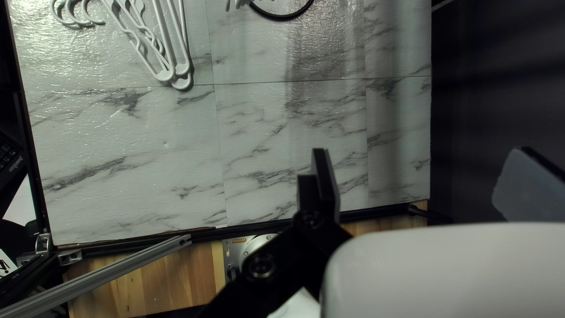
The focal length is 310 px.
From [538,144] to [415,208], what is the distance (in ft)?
0.859

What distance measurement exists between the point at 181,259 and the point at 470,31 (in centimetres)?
79.6

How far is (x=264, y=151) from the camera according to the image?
626mm

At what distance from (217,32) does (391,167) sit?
0.457 metres

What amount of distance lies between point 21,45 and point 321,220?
2.090 ft

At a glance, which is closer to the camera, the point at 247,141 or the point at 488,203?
the point at 247,141

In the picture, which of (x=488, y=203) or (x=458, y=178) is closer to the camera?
(x=488, y=203)

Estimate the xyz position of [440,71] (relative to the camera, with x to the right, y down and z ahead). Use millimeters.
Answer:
(404, -234, 804)

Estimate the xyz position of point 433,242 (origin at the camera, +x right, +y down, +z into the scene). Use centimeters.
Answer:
(3.5, 1.9, 7.3)

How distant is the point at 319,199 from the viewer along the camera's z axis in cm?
11.0

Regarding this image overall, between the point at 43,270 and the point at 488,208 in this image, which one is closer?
the point at 43,270

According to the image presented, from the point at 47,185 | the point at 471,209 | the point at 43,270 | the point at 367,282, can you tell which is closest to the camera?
the point at 367,282

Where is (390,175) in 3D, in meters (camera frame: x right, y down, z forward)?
(0.237, 0.030, 0.696)

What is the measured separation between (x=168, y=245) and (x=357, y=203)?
0.395 metres

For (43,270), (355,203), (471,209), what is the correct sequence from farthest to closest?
1. (471,209)
2. (355,203)
3. (43,270)

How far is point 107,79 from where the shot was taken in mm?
547

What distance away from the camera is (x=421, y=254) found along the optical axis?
2.77 inches

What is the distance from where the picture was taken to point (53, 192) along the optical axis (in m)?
0.551

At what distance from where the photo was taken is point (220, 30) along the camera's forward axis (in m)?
0.579

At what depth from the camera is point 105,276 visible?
45.9cm

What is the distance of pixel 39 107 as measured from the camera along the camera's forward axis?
0.529m

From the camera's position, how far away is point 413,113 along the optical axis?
2.267 feet

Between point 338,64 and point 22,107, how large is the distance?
1.891ft
